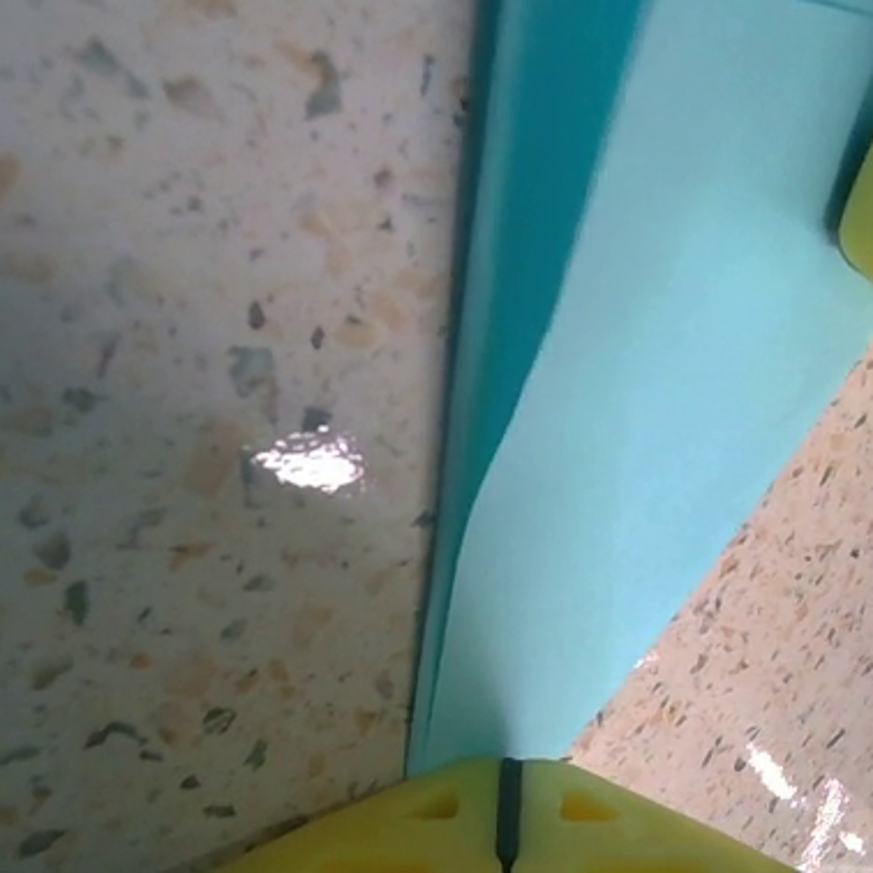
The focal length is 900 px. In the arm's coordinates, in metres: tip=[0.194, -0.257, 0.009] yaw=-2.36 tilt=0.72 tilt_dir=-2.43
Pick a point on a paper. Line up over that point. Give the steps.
Paper: pixel (668, 317)
Going straight down, the gripper lands at: (491, 793)
Offset right in the picture ≈ 0.021 m
Offset up in the picture ≈ 0.048 m
Picture right, in the arm's axes = (cos(yaw), sin(yaw)) = (cos(-2.36), sin(-2.36)) = (-0.710, -0.704)
Picture up, in the arm's axes = (-sin(yaw), cos(yaw)) = (0.704, -0.710)
Move = offset right × picture right + offset up × picture up = 0.021 × (-0.710, -0.704) + 0.048 × (0.704, -0.710) = (0.019, -0.049) m
Target = tip + move = (0.194, -0.257) + (0.019, -0.049) = (0.213, -0.306) m
Length of the move = √(0.019² + (-0.049)²) = 0.053 m
Lined up to begin with (within 0.02 m)? 0.053 ≥ 0.02, so no
